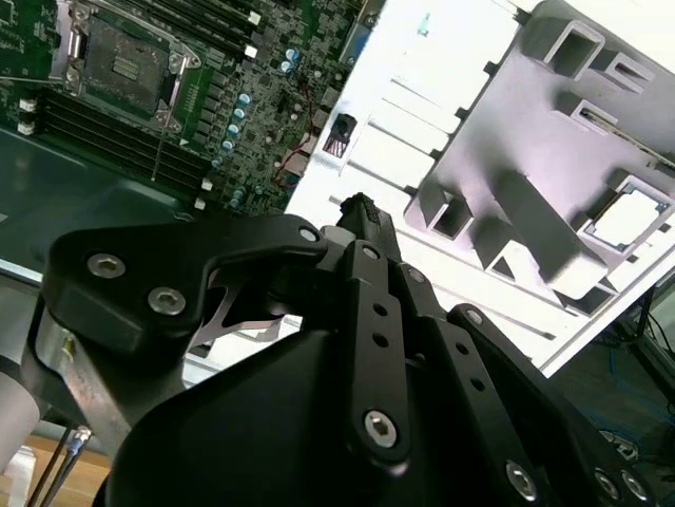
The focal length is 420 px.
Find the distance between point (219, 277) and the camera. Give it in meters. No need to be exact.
0.10
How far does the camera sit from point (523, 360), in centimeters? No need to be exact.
11
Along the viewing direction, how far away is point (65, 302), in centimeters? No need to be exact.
7
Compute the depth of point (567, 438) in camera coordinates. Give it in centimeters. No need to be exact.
9
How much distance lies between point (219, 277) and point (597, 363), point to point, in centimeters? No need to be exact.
190
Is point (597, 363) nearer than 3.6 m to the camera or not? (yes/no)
Yes
